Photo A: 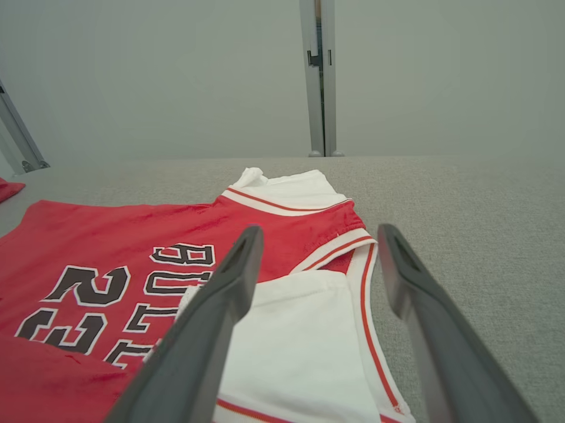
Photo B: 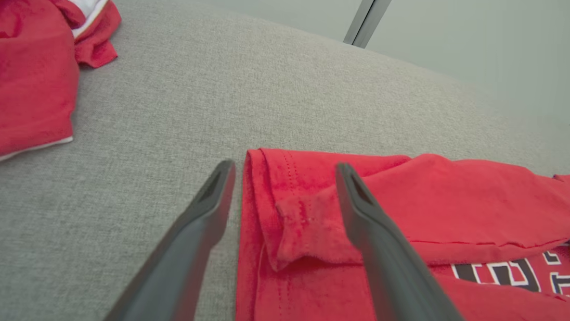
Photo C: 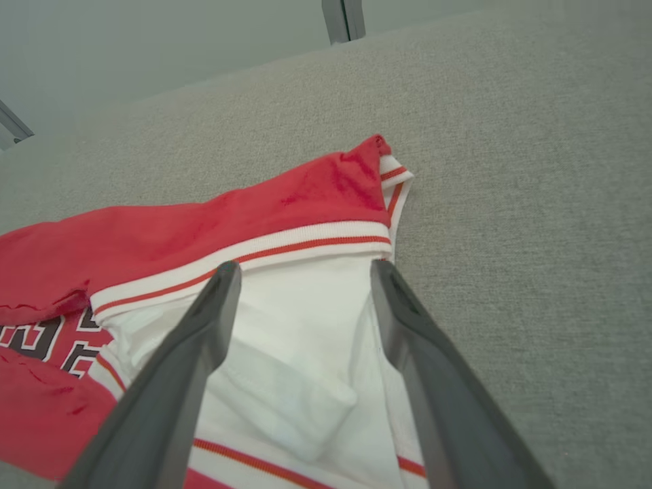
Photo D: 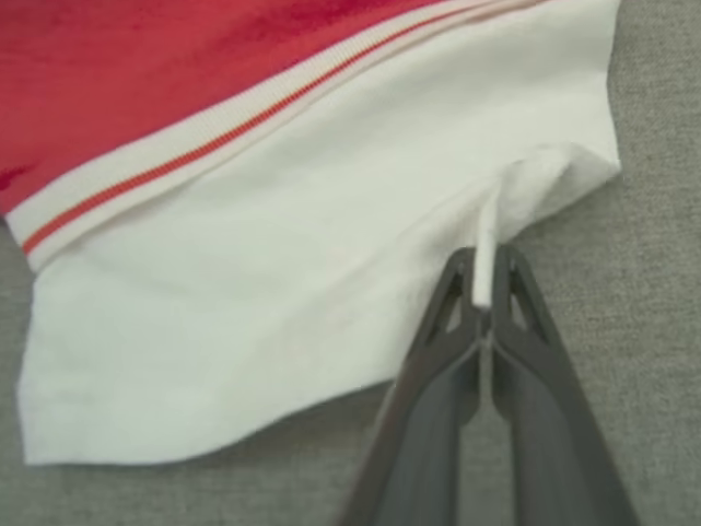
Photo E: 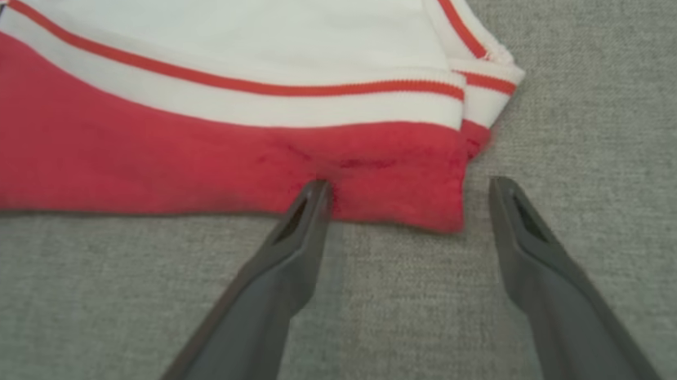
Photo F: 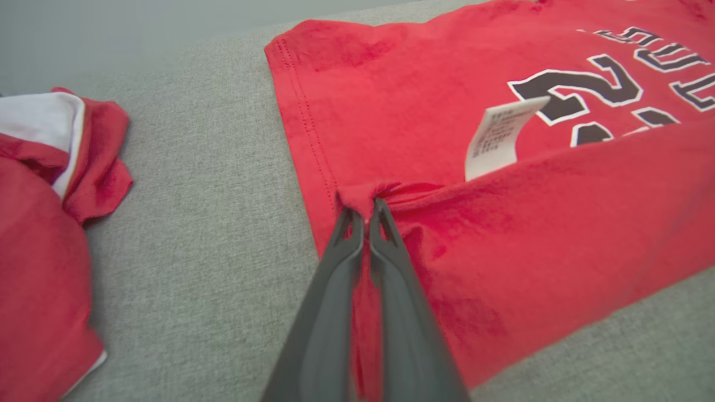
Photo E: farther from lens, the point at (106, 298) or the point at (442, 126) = point at (106, 298)
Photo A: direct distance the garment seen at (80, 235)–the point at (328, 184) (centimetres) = 29.9
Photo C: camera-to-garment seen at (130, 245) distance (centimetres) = 20.0
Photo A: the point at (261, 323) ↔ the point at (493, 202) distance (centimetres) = 29.9
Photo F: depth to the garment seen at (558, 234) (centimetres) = 11.4
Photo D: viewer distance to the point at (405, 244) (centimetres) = 12.1
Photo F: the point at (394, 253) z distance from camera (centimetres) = 7.7
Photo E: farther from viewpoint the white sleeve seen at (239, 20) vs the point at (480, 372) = white sleeve seen at (239, 20)
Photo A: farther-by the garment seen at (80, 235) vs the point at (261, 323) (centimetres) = 12.5
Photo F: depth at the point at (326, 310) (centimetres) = 6.3
